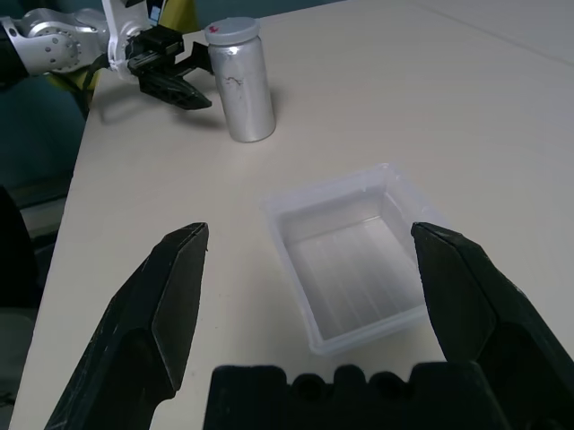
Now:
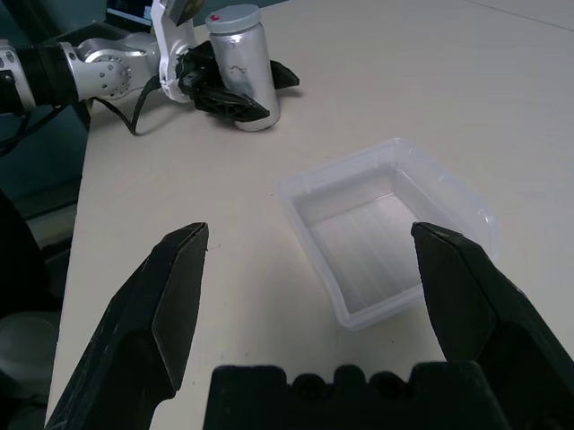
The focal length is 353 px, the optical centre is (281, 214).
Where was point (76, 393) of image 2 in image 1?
on the gripper
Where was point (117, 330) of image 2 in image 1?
on the gripper
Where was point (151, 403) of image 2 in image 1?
on the gripper
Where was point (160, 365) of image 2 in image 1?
on the gripper
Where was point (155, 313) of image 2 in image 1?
on the gripper
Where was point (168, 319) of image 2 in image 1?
on the gripper
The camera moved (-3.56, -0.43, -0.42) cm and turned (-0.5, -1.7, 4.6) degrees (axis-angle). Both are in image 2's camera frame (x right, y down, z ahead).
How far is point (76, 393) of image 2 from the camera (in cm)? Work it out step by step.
In image 1: it moves with the camera, so can't triangulate
Estimated depth ≈ 6.2 cm
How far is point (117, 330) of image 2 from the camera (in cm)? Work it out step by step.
In image 1: it moves with the camera, so can't triangulate
Estimated depth ≈ 7.3 cm
